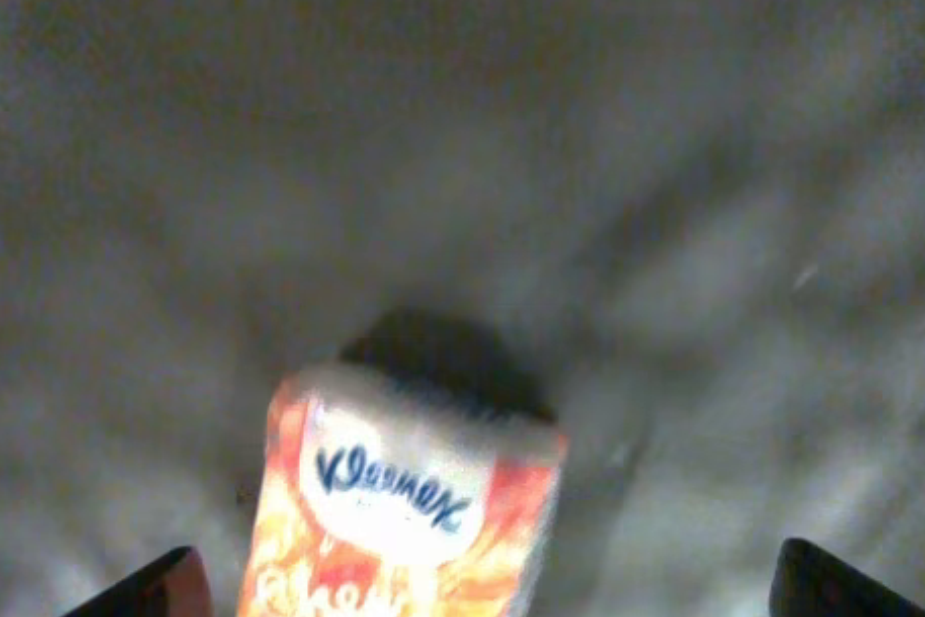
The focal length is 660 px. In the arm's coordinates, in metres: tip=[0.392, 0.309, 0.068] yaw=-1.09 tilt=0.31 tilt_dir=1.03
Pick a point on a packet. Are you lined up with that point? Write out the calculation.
Packet: pixel (415, 456)
Going straight down, the gripper lands at: (509, 518)
Offset right in the image ≈ -0.015 m
Offset up in the image ≈ 0.011 m
Image right, in the arm's axes = (cos(yaw), sin(yaw)) = (cos(-1.09), sin(-1.09)) = (0.462, -0.887)
Image up, in the arm's axes = (-sin(yaw), cos(yaw)) = (0.887, 0.462)
Move = offset right × image right + offset up × image up = -0.015 × (0.462, -0.887) + 0.011 × (0.887, 0.462) = (0.003, 0.018) m
New position = tip + move = (0.392, 0.309) + (0.003, 0.018) = (0.395, 0.327) m
Length of the move = √(0.003² + 0.018²) = 0.018 m
Lined up (within 0.02 m)? 0.018 < 0.02, so yes
